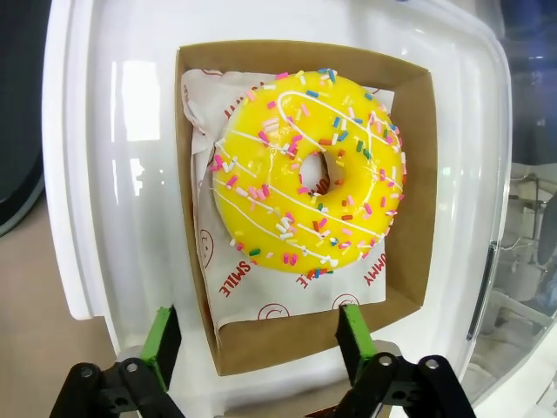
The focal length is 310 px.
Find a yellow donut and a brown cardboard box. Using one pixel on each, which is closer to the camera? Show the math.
Yellow donut: pixel (291, 230), depth ≈ 12.4 cm
Brown cardboard box: pixel (246, 347), depth ≈ 14.9 cm
Depths: 12.4 < 14.9
Answer: yellow donut
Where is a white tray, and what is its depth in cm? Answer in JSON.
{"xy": [115, 206], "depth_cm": 12.7}
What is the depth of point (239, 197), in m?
0.120
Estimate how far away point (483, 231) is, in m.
0.228
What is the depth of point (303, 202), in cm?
12.6
